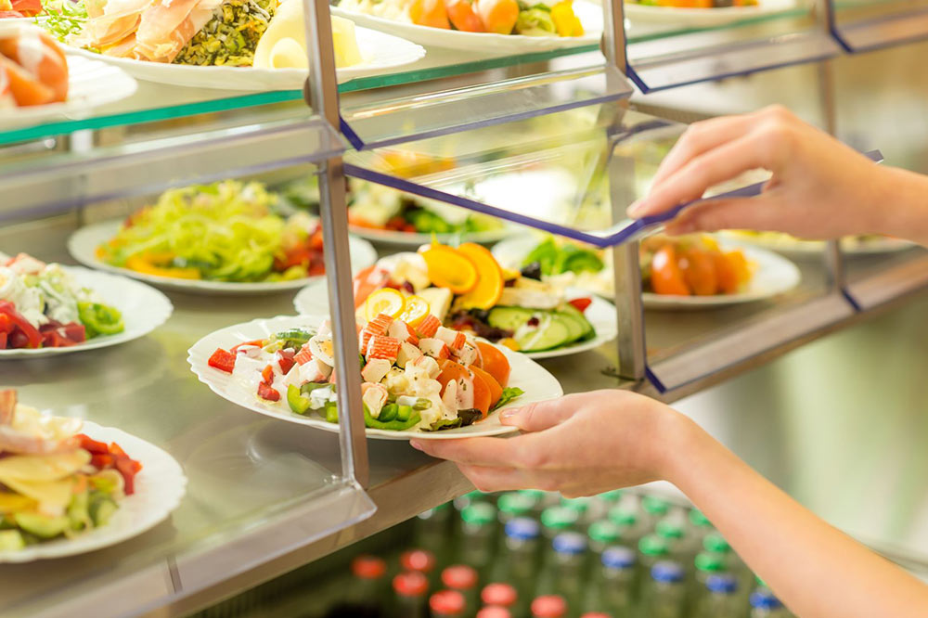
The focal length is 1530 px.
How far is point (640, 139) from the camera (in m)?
0.963
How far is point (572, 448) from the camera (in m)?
0.880
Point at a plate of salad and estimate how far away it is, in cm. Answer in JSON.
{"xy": [391, 375], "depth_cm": 91.6}
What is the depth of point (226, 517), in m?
0.846
